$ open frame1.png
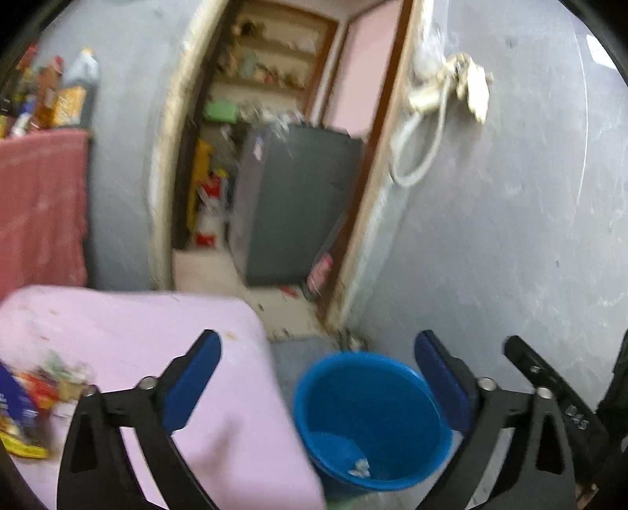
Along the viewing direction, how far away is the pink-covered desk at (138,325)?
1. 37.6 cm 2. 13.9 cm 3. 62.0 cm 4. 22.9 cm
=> 4
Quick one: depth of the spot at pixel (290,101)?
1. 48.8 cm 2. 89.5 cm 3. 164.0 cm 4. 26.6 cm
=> 3
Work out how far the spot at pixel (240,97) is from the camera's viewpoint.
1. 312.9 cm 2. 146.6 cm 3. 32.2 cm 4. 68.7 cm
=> 2
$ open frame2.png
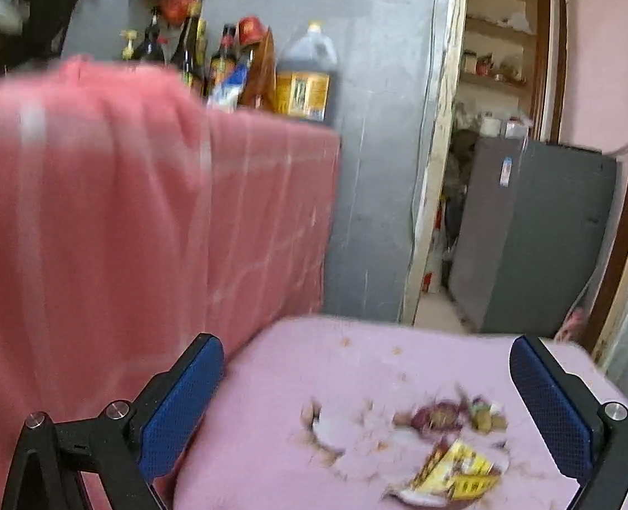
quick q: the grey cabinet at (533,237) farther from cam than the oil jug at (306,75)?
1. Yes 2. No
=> 1
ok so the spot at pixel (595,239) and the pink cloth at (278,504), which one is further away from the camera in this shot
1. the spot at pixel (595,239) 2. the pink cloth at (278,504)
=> 1
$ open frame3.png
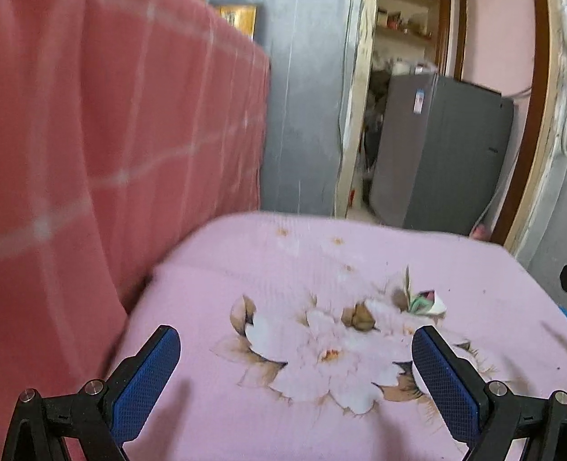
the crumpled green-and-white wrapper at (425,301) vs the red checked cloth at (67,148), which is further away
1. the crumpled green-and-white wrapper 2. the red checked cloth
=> 1
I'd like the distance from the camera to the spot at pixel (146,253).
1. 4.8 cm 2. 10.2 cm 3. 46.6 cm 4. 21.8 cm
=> 4
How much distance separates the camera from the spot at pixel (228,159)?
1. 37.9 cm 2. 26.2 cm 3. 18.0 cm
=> 1
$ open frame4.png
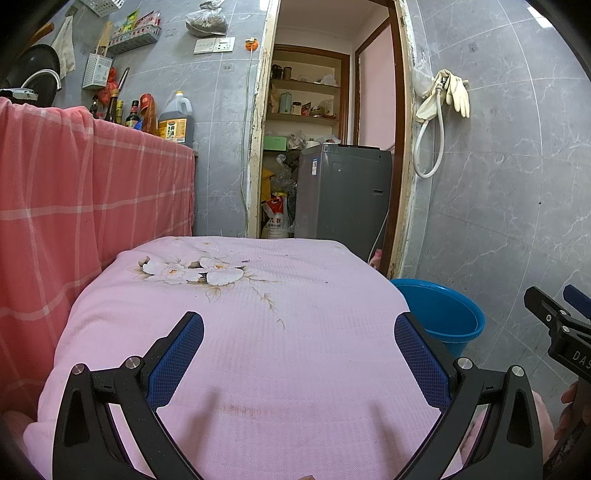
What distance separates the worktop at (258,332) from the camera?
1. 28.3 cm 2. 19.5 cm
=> 2
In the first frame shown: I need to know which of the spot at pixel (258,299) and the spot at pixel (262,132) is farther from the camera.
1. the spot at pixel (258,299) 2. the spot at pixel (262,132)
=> 1
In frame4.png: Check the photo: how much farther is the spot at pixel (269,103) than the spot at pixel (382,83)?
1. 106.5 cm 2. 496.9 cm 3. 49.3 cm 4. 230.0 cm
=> 3
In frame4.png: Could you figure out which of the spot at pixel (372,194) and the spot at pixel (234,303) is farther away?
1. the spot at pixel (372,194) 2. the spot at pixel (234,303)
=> 1
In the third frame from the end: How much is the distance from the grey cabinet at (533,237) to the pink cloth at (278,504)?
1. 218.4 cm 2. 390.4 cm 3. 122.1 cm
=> 3
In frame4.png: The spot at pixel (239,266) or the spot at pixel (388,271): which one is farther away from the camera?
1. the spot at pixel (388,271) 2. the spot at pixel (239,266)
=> 1
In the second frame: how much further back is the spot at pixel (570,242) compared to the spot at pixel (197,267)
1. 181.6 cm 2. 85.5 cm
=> 2
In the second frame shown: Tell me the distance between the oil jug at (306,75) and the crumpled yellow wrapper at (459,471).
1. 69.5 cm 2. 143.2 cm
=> 1
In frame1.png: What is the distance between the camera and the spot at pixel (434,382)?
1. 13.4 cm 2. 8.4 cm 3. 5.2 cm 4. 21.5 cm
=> 2
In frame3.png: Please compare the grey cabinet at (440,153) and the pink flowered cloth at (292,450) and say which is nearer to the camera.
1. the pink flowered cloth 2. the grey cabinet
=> 1
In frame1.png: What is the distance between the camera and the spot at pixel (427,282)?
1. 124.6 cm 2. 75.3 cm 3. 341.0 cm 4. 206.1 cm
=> 2
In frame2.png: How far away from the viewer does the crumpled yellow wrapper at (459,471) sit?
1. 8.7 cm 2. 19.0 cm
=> 2
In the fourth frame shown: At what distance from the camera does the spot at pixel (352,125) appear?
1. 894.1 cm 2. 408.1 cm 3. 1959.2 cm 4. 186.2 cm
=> 4
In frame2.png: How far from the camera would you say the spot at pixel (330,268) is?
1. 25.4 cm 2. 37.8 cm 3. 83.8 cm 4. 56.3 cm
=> 3
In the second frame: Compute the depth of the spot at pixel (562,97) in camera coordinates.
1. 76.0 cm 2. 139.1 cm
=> 2
